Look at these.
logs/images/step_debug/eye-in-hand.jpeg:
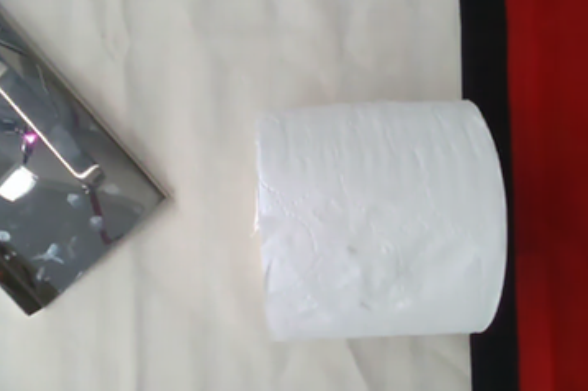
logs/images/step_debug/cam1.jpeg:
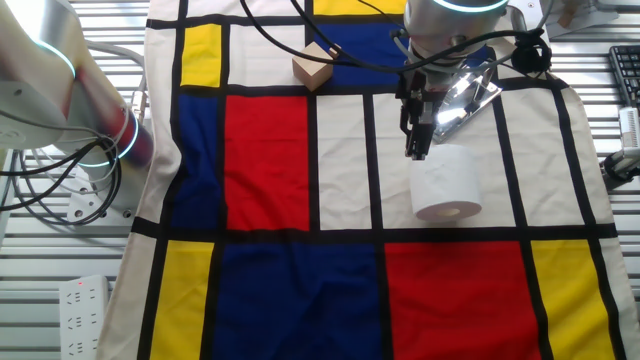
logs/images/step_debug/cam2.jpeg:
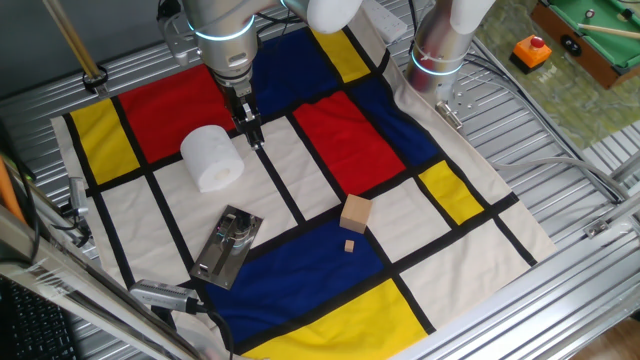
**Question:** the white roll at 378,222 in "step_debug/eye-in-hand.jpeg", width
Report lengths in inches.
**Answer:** 4.3 in

